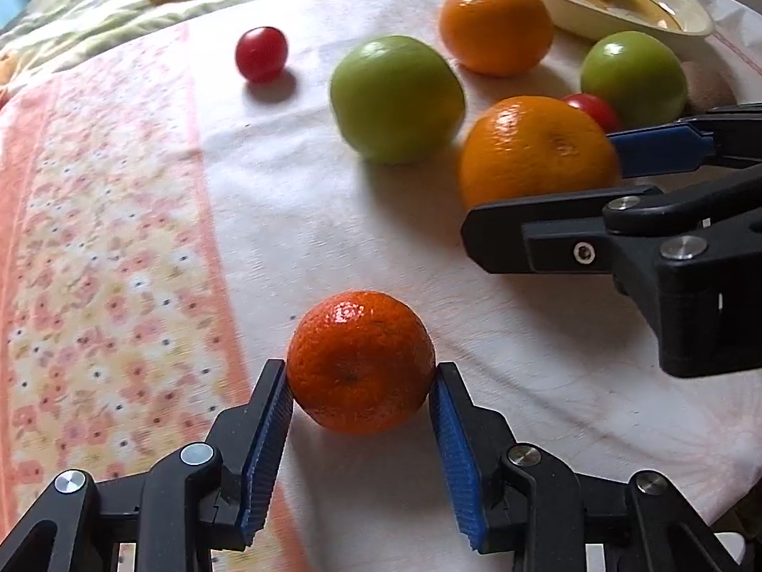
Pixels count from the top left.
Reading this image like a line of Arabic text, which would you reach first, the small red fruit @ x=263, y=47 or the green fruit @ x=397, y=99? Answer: The green fruit
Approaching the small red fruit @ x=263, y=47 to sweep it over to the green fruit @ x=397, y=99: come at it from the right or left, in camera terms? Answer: Left
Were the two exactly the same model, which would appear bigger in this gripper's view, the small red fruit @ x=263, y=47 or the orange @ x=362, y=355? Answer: The orange
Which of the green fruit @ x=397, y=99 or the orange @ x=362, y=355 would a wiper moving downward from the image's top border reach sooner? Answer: The green fruit
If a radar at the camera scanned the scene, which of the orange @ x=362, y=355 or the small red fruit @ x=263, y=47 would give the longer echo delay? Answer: The small red fruit
